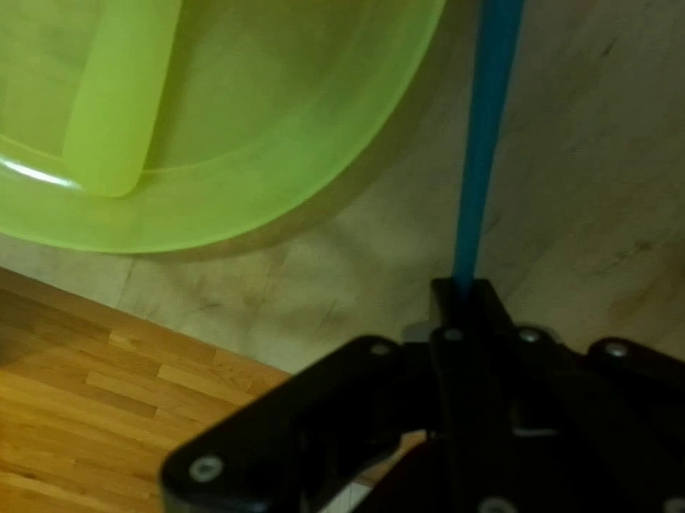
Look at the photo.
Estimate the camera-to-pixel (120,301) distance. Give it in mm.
194 mm
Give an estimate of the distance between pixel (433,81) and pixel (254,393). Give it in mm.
1391 mm
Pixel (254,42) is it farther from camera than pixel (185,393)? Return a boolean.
False
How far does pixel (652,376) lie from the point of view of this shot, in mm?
108 mm
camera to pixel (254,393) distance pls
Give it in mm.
1444 mm
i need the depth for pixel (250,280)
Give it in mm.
186 mm
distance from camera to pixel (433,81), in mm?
147 mm
